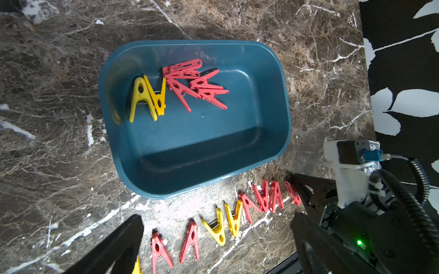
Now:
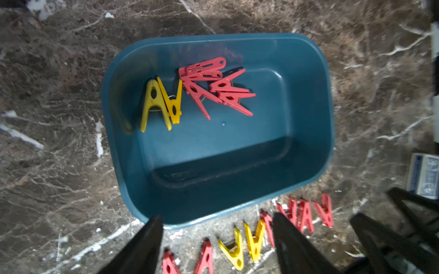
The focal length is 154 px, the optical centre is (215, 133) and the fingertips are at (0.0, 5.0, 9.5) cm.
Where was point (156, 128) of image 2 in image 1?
[143, 119]
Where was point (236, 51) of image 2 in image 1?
[210, 55]
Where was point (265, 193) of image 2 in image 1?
[238, 168]
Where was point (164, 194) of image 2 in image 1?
[152, 177]
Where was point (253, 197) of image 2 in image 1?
[229, 171]
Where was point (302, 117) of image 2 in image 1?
[267, 109]
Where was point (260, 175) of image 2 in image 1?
[235, 158]
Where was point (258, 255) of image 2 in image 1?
[238, 232]
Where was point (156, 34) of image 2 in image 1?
[142, 39]
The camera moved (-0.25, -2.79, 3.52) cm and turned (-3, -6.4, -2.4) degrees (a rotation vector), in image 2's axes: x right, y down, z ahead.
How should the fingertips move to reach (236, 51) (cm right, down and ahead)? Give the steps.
Same point in image 1: (210, 55)
Lens distortion: small
Without the rotation = (210, 55) rotated by (3, 6.4, 2.4) degrees = (231, 44)
Disparity in y = 44 - 51 = -7 px, too small to triangulate
Depth ≈ 17.6 cm
Right of the camera ≈ 2.4 cm
Down from the camera ≈ -8.7 cm
From the fingertips = (right, down, depth) - fingertips = (2.4, -8.7, 17.6) - (0.0, 5.0, 9.5) = (2.4, -13.7, 8.1) cm
Between the fingers? no
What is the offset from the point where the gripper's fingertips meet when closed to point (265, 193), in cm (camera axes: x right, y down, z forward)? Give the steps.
Same point in image 1: (238, 168)
Lens distortion: small
Without the rotation = (238, 168) rotated by (3, 6.4, 2.4) degrees = (254, 162)
Disparity in y = 162 - 193 = -31 px
Pixels from centre = 162 - 133 = 29 px
Depth = (focal length * move down - pixels from centre * move ahead) / disparity = (154 * (-2.79) - 29 * 3.52) / (-31) = (-429.66 - 102.08) / (-31) = -531.74 / (-31) = 17.2 cm
Right of the camera ≈ 5.6 cm
Down from the camera ≈ 6.3 cm
From the fingertips = (right, down, depth) - fingertips = (5.6, 6.3, 17.2) - (0.0, 5.0, 9.5) = (5.6, 1.3, 7.7) cm
Between the fingers? no
